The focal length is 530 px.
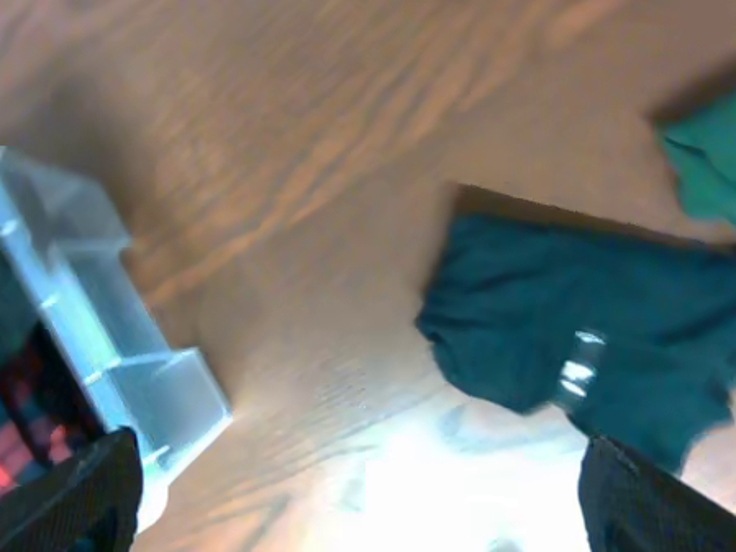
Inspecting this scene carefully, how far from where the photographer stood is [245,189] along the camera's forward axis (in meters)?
0.415

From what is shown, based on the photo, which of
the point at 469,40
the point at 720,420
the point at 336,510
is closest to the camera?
the point at 720,420

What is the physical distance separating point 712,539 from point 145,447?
0.299 meters

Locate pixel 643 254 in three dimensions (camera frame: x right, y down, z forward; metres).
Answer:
(0.178, -0.014, 0.345)

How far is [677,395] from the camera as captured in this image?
1.107ft

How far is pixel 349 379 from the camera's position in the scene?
405mm

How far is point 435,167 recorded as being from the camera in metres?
0.384

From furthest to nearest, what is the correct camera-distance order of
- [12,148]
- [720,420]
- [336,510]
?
[12,148]
[336,510]
[720,420]

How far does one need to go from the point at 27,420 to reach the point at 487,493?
0.319 m

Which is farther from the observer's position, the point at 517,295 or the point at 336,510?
the point at 336,510

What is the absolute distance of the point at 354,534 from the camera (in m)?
0.411

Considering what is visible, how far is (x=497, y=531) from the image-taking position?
0.388 m

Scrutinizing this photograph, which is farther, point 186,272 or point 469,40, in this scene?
point 186,272

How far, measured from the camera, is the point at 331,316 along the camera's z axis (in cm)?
40.6

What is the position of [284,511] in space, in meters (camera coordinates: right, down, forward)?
(-0.067, 0.189, 0.422)

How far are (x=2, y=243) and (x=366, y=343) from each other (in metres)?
0.245

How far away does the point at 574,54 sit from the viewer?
36.1cm

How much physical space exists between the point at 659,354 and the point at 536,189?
13.4 cm

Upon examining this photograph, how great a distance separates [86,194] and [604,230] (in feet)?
1.306

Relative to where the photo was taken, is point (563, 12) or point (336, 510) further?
point (336, 510)

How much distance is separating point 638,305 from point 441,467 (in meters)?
0.179

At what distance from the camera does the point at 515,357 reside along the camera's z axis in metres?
0.350

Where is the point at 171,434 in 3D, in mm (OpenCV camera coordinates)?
(-131, 106, 350)
